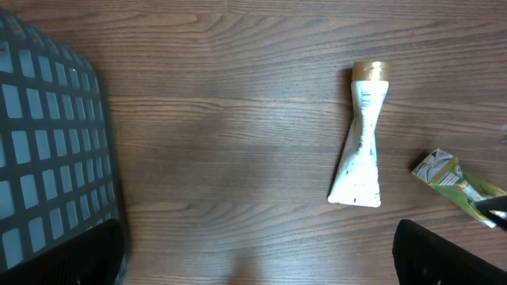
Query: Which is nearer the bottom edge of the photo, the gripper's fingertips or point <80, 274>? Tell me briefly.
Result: Point <80, 274> is nearer the bottom of the photo than the gripper's fingertips.
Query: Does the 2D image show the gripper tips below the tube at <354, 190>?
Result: Yes.
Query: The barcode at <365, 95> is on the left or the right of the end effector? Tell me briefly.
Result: The barcode at <365, 95> is positioned to the gripper's right.
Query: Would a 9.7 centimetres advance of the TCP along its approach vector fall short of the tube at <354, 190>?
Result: Yes.
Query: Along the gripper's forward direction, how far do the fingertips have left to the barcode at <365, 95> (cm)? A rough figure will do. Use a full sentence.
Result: In the pointing direction, the distance still to close between the jaws and the barcode at <365, 95> is 26 centimetres.
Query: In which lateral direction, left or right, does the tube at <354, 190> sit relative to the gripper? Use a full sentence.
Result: With respect to the fingers, the tube at <354, 190> is located on the right.
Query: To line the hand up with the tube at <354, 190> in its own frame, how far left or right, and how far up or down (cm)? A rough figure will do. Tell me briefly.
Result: You'd move 15 centimetres to the right and 16 centimetres down.
